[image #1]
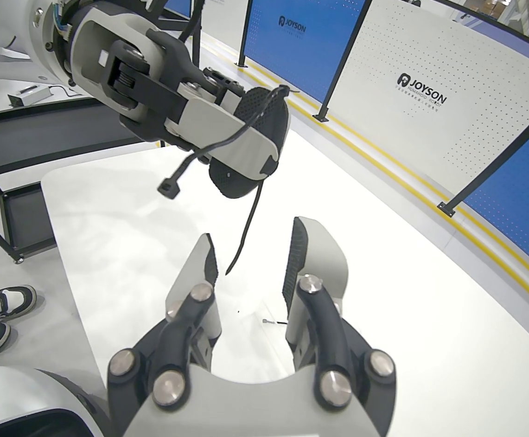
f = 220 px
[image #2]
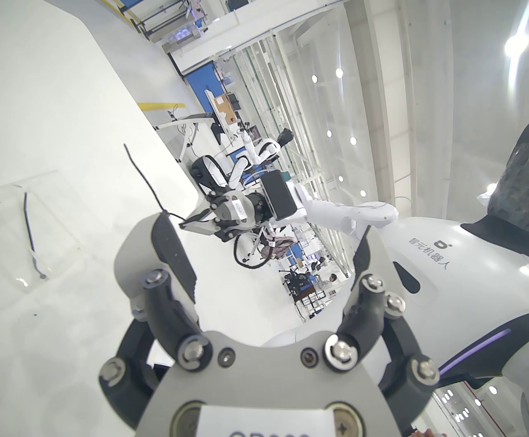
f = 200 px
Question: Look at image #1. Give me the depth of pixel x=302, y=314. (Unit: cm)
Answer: 7.9

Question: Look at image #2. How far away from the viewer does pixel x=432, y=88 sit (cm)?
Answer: 280.3

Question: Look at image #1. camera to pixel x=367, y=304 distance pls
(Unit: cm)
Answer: 34.6

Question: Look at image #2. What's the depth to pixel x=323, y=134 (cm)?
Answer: 591.4

